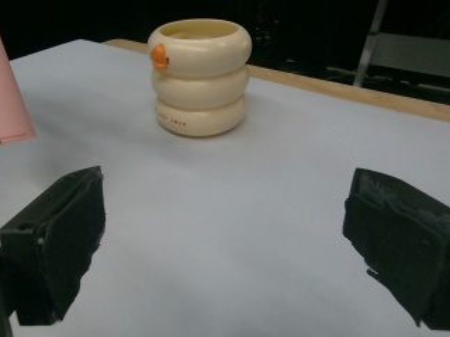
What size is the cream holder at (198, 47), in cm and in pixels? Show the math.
True size ≈ 12.8 cm
Edge pixels: (199, 18), (199, 135)
Size in pixels = 135 - 18 = 117 px
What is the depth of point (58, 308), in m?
0.067
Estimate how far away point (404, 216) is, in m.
0.070
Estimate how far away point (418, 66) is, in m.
1.406
